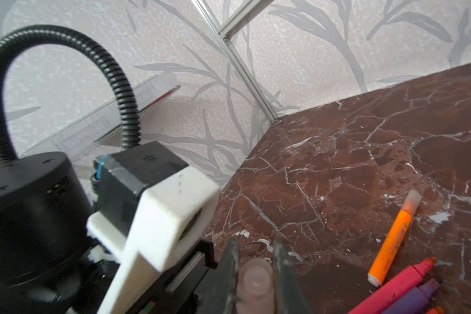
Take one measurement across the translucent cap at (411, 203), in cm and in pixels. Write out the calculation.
Real span ≈ 3.3 cm
Endpoints: (407, 212), (417, 191)
Apparent span = √((417 − 407)² + (212 − 191)²) = 23 px
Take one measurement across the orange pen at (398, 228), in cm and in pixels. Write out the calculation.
Real span ≈ 13.4 cm
Endpoints: (372, 284), (416, 191)
Apparent span = √((416 − 372)² + (284 − 191)²) = 103 px
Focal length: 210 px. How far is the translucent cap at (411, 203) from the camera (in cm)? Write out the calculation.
Depth = focal length × real span / apparent span = 210 × 3.3 / 23 = 30.1 cm
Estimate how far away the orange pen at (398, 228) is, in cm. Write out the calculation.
Depth = focal length × real span / apparent span = 210 × 13.4 / 103 = 27.3 cm
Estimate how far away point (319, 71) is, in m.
0.698
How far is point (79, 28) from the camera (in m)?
0.566
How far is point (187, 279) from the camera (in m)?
0.131
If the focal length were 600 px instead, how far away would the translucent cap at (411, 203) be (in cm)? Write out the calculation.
Depth = focal length × real span / apparent span = 600 × 3.3 / 23 = 86.1 cm
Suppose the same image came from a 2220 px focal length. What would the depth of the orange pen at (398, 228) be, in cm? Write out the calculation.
Depth = focal length × real span / apparent span = 2220 × 13.4 / 103 = 288.8 cm
